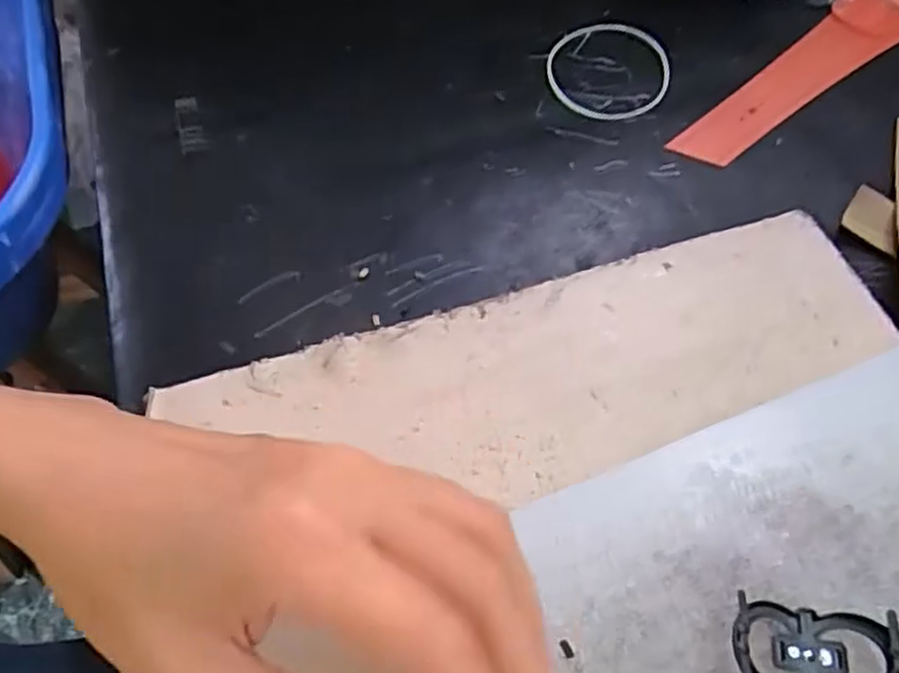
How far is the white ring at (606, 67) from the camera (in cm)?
40.6
